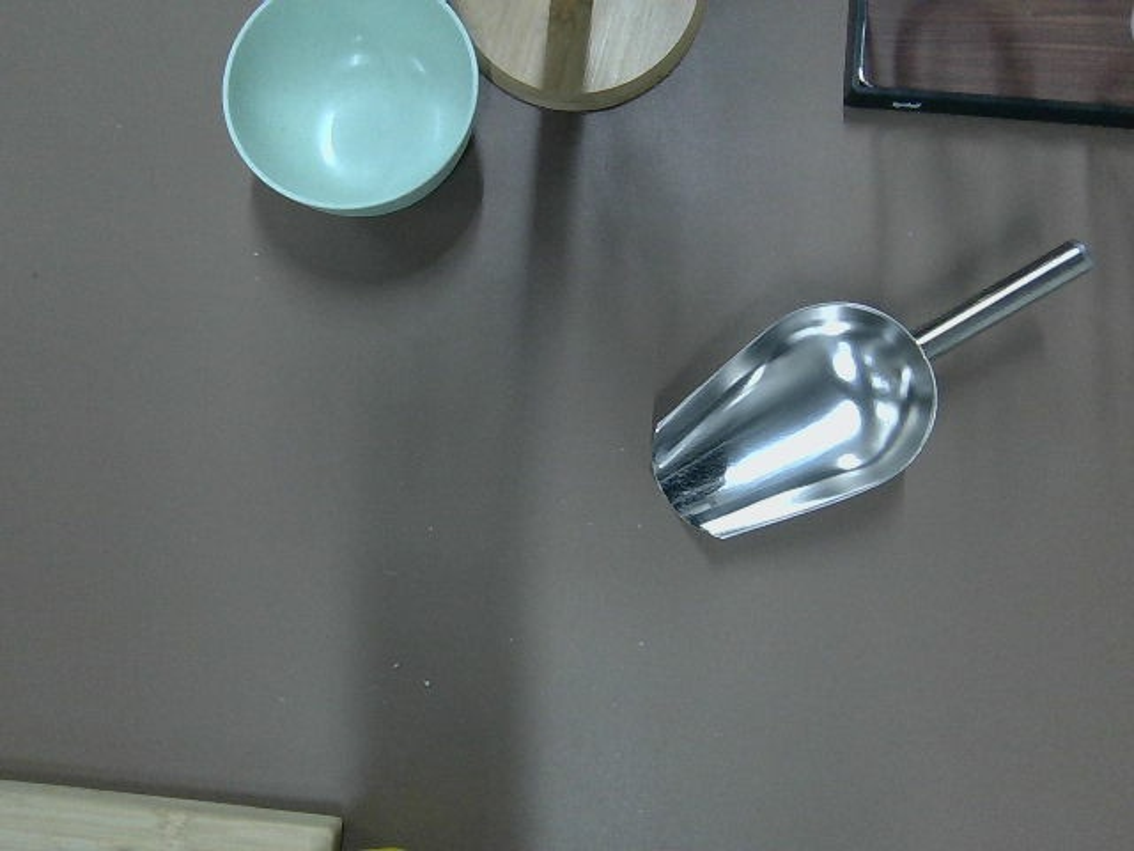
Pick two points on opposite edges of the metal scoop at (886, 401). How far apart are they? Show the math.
Physical span ≈ 8.7 cm
Edge pixels: (847, 303), (910, 461)
Span in pixels = √((910 − 847)² + (461 − 303)²) = 170 px
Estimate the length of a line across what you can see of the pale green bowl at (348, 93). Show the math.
Physical span ≈ 13.0 cm
Edge pixels: (224, 108), (473, 108)
Span in pixels = 473 − 224 = 249 px
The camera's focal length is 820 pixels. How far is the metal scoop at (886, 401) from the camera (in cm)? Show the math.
Depth = focal length × physical span / span in pixels = 820 × 8.7 / 170 = 42.0 cm
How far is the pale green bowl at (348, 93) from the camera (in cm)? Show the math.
Depth = focal length × physical span / span in pixels = 820 × 13.0 / 249 = 42.8 cm
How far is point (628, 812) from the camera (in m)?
0.432
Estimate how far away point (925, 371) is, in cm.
40.9
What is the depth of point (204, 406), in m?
0.465
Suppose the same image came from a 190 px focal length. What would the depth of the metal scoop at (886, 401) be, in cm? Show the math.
Depth = focal length × physical span / span in pixels = 190 × 8.7 / 170 = 9.7 cm
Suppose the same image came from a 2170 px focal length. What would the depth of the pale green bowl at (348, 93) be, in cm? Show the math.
Depth = focal length × physical span / span in pixels = 2170 × 13.0 / 249 = 113.3 cm
